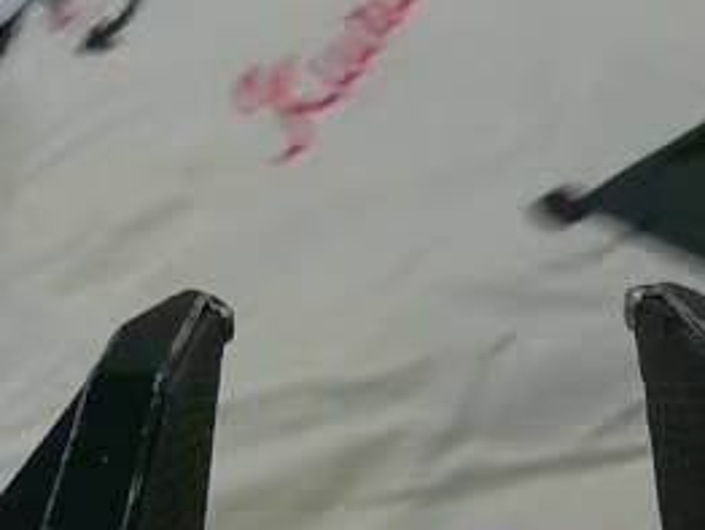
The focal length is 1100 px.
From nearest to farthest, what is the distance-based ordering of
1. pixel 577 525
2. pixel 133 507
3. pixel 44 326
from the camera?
pixel 133 507 → pixel 577 525 → pixel 44 326

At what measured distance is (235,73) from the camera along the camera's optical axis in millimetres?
456

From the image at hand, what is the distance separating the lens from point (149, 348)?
0.093 m

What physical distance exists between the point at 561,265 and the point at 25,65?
256 millimetres

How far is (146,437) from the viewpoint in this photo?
82mm

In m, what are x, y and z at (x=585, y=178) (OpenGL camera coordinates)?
(0.086, 0.031, -0.406)

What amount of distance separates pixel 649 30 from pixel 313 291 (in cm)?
17.1

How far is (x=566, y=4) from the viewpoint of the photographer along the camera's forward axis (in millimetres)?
447

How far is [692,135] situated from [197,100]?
0.647 ft

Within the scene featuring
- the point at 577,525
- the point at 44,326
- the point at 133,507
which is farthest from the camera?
the point at 44,326

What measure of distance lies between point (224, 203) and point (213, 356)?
1.064ft

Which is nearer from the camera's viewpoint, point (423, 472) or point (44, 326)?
point (423, 472)

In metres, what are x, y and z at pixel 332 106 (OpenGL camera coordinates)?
(-0.008, 0.063, -0.441)

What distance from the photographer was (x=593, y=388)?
15.00 inches

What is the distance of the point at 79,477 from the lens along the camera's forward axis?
0.257ft

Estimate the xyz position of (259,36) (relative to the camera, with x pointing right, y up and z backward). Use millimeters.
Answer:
(-39, 96, -462)

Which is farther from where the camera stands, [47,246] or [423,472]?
[47,246]

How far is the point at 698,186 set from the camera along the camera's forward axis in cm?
40.0

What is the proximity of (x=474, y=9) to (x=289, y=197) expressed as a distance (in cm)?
11.3

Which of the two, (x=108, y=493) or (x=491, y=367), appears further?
(x=491, y=367)

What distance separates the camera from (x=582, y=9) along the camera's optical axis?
445 mm

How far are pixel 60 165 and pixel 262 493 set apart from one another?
0.552 ft

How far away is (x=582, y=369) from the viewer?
381 millimetres
